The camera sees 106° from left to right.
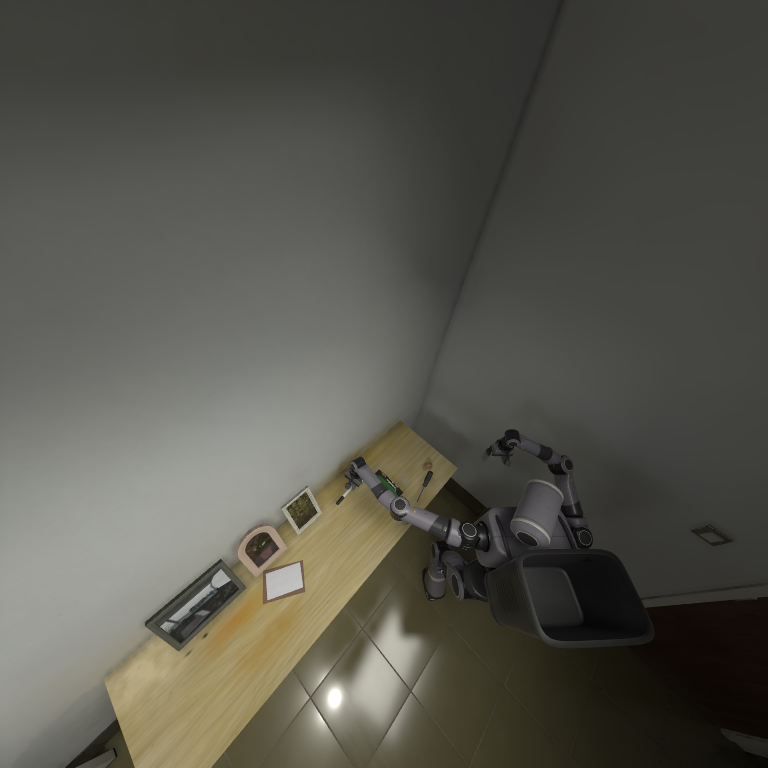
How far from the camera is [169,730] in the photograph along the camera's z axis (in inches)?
39.19

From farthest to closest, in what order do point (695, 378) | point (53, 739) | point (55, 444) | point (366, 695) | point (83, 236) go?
1. point (366, 695)
2. point (53, 739)
3. point (695, 378)
4. point (55, 444)
5. point (83, 236)

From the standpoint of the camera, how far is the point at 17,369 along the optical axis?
0.402 meters

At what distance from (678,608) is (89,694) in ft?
8.657

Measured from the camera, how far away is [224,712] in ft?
3.398

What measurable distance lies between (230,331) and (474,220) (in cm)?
99.1

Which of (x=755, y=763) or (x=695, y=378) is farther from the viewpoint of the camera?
(x=755, y=763)

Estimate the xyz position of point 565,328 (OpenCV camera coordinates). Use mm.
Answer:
(747, -228, 1183)

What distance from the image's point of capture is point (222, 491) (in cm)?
92.7

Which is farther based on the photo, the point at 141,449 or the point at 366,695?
the point at 366,695

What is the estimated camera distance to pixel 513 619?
991mm

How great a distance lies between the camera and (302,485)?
1378 millimetres

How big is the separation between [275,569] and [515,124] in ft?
6.512

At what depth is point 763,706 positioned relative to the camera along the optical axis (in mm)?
1436

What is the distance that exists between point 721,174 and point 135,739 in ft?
8.061

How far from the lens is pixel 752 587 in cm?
117.7

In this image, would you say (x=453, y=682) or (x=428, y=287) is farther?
(x=453, y=682)

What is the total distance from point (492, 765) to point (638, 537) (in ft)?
4.707

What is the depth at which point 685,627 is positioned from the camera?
1518 mm

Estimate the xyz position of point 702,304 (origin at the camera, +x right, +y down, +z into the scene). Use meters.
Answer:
(0.976, -0.244, 0.880)

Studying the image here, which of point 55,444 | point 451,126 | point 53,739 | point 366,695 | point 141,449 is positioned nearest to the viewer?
point 55,444

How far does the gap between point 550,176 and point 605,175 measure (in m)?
0.160

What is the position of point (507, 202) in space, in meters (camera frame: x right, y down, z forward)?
(0.472, -0.694, 1.099)
